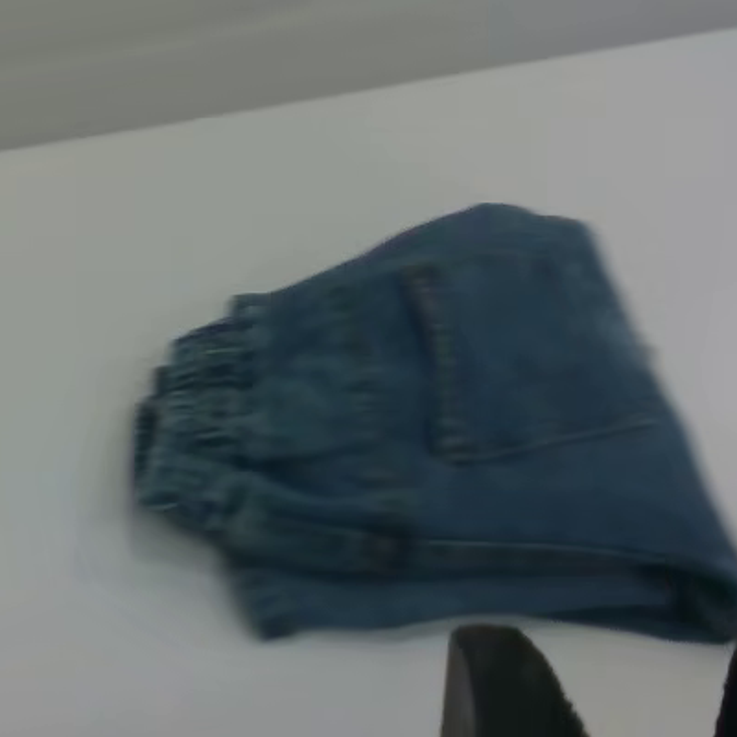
Between the waistband seen at (194, 417) and the pants seen at (470, 444), what's the distance? In cm, please.

13.7 cm.

The pants width? In cm, please.

28.4 cm.

